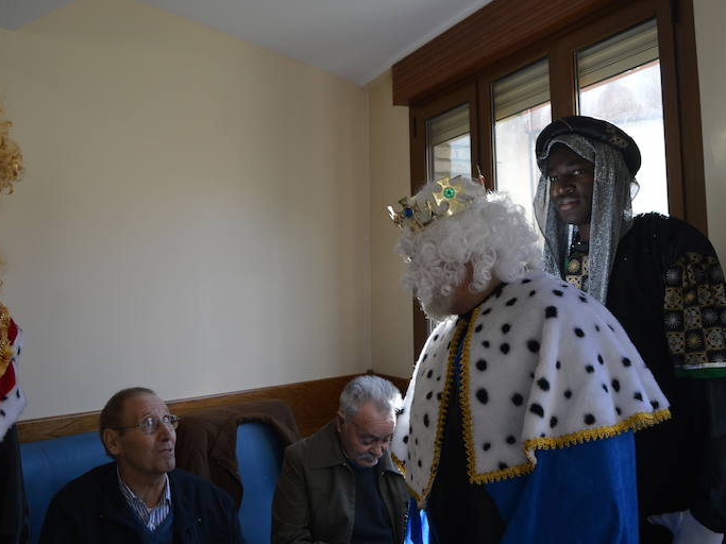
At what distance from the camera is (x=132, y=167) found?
3086 mm

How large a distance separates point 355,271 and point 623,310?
2442 mm

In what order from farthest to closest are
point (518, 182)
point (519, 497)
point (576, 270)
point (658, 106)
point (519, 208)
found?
point (518, 182)
point (658, 106)
point (576, 270)
point (519, 208)
point (519, 497)

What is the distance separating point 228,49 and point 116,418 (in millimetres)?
2312

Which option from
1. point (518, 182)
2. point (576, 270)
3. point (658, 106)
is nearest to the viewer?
point (576, 270)

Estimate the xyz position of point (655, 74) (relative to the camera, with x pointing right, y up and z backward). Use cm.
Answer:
(116, 78, -256)

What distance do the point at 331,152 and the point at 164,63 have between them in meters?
1.24

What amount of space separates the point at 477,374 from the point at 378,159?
9.55 feet

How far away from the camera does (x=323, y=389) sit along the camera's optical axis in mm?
3901

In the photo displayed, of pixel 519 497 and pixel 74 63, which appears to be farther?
pixel 74 63

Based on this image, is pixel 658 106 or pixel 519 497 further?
pixel 658 106

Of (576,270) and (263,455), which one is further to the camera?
(263,455)

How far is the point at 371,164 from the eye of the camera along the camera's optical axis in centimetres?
430

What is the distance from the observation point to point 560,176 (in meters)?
2.06

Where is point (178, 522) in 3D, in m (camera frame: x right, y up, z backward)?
(-0.58, -0.79, -1.97)

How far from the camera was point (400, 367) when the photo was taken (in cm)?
399

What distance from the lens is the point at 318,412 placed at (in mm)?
3859

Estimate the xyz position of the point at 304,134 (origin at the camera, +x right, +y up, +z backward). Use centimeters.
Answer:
(-37, 87, -396)

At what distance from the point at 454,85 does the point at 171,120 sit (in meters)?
1.57

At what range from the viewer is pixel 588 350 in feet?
4.56

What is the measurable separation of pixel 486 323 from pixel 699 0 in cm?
165

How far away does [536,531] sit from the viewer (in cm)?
136

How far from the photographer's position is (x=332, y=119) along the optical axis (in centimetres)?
413
